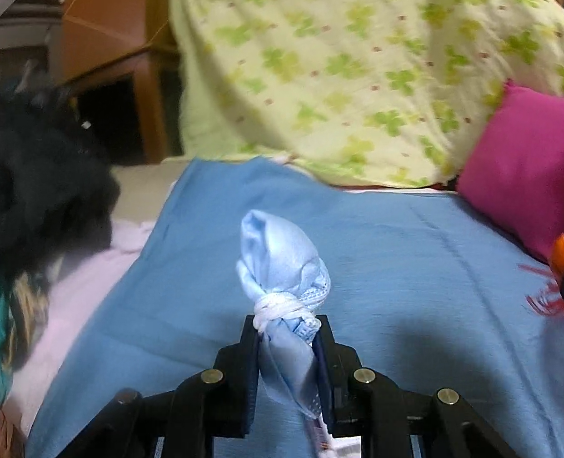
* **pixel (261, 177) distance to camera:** 56.5 cm
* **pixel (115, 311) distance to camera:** 31.4 cm
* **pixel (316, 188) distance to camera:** 59.9 cm
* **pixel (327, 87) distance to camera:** 78.8 cm
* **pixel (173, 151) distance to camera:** 86.8 cm
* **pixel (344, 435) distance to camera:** 6.1 cm
